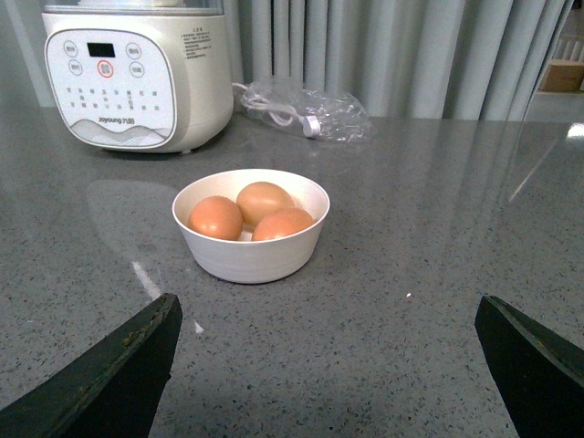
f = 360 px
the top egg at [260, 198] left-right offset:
Left: 3.5 centimetres
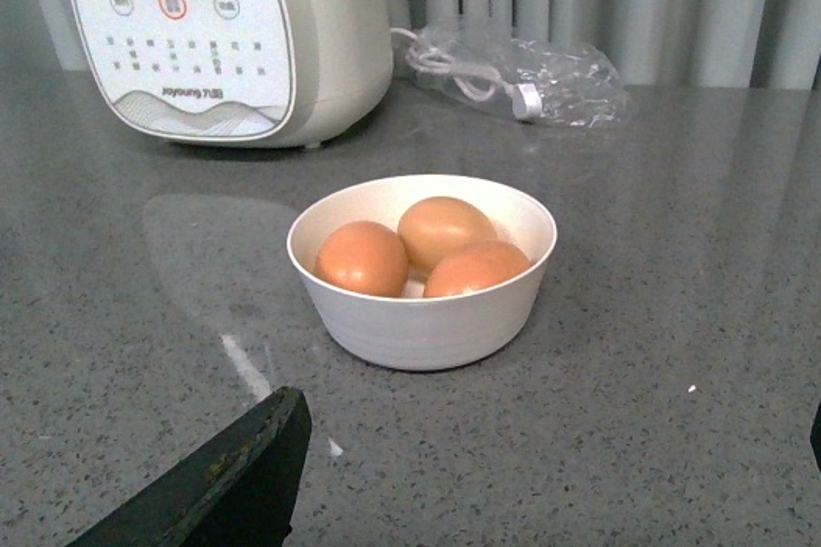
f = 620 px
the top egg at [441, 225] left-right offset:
Left: 3.6 centimetres
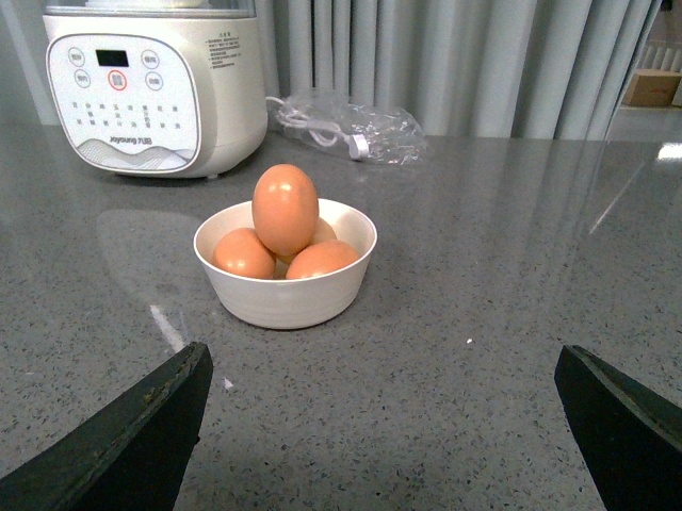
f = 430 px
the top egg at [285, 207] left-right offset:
Left: 4.3 centimetres
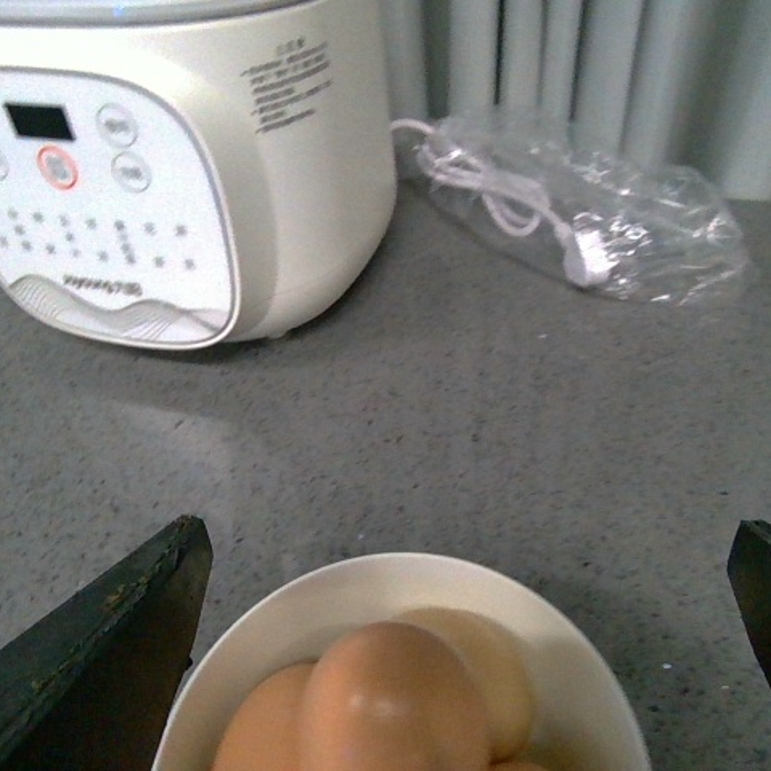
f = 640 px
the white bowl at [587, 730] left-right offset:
Right: 3.9 centimetres
